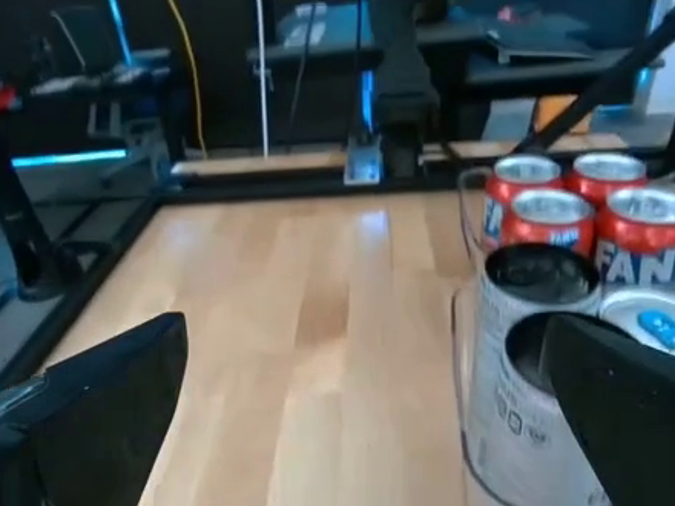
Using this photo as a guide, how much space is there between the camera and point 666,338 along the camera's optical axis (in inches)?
9.37

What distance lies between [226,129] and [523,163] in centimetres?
284.6

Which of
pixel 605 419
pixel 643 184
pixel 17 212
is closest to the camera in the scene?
pixel 605 419

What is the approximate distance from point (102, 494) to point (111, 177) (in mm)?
3828

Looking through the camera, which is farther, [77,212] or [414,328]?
[77,212]

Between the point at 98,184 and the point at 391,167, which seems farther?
the point at 98,184

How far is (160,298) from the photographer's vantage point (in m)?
0.54

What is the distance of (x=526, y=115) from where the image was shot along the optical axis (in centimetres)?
107.7

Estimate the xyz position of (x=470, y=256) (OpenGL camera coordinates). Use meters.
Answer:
(0.147, -0.004, -0.564)

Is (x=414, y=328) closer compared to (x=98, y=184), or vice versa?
(x=414, y=328)

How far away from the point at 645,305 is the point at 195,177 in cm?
69.8

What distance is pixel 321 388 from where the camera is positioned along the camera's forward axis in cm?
40.9

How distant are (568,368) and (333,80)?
1090 millimetres

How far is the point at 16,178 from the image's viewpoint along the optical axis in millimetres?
2165

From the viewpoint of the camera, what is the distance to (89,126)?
326.3cm

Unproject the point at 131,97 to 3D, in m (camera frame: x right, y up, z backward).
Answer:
(-0.949, 0.716, -2.213)

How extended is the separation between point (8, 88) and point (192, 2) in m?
1.06

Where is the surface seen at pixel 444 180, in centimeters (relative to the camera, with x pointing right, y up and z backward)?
(15.0, 10.3, -71.5)

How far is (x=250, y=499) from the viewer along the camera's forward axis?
0.33m

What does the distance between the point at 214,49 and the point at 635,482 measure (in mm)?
3080

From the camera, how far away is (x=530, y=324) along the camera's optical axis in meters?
0.22

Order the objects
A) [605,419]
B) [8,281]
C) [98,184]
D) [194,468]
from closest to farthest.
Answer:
[605,419] < [194,468] < [8,281] < [98,184]

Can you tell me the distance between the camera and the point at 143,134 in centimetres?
341.7
